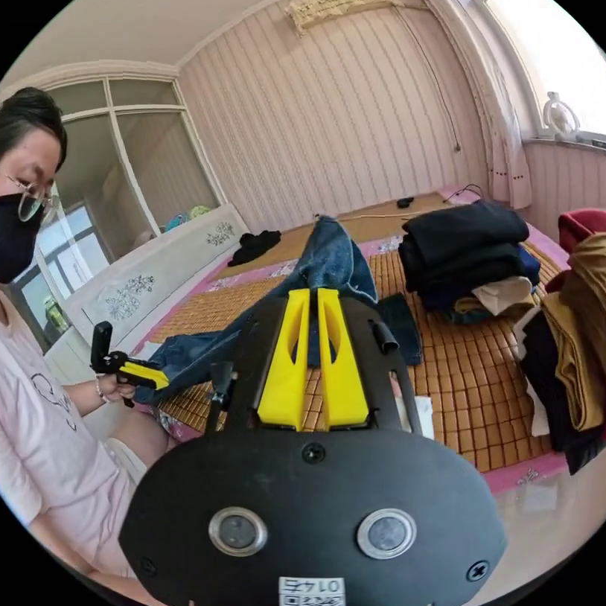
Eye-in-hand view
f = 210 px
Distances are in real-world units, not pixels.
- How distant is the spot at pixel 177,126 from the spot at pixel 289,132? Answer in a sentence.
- The distance separating the spot at pixel 289,132 and the spot at pixel 177,126 is roughly 1.29 meters.
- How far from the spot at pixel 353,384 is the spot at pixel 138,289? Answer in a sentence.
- The spot at pixel 138,289 and the spot at pixel 353,384 are 1.64 meters apart.
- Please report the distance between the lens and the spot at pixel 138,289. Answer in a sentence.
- The z-distance from the camera to the spot at pixel 138,289 is 1.21 meters.
